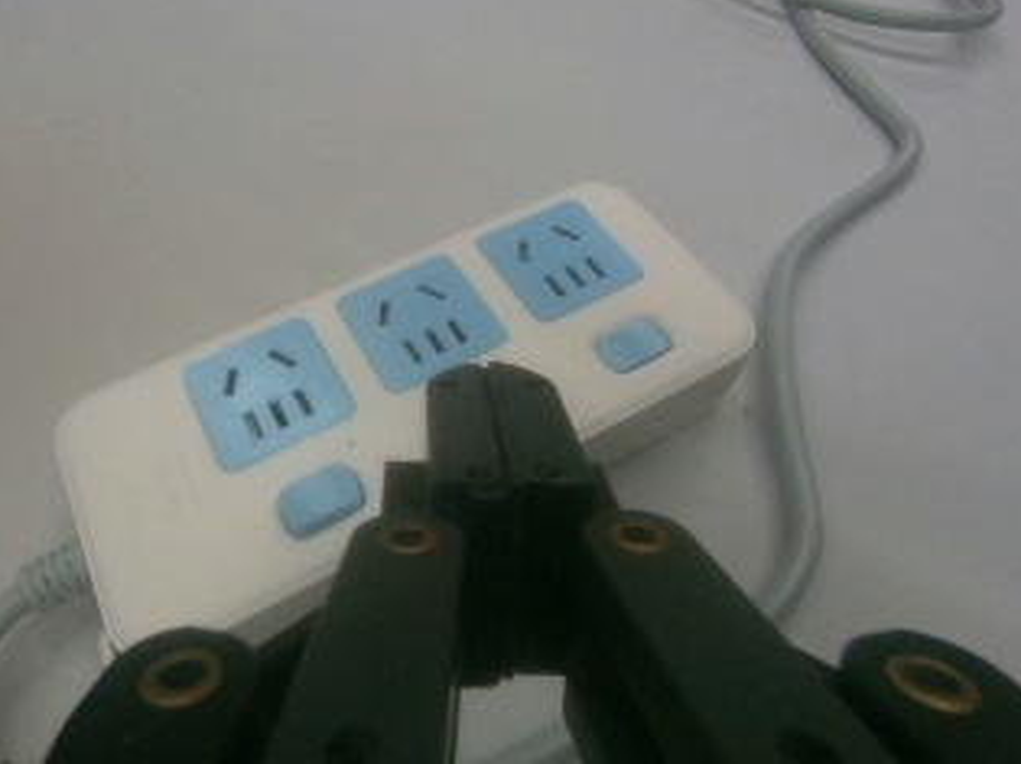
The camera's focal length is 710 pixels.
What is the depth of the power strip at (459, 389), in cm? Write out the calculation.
Actual span ≈ 16.4 cm
Opposite edges: (89, 555), (712, 276)
Span in the image = √((712 − 89)² + (555 − 276)²) = 683 px
Depth = focal length × actual span ÷ span in the image = 710 × 16.4 ÷ 683 = 17.0 cm
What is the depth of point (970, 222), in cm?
23.2
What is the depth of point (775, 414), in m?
0.188
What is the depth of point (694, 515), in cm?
18.0
